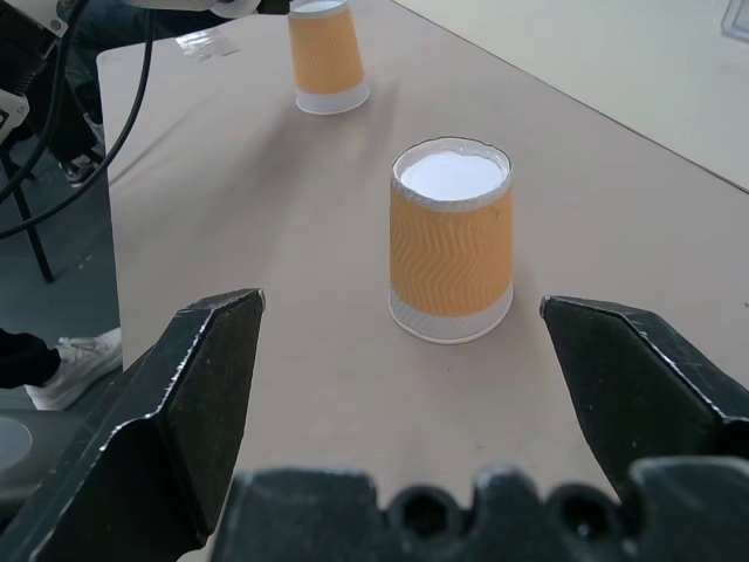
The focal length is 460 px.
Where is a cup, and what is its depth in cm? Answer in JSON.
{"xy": [451, 187], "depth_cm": 20.9}
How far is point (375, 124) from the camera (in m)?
0.430
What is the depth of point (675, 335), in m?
0.071
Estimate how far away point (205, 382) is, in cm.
6.8
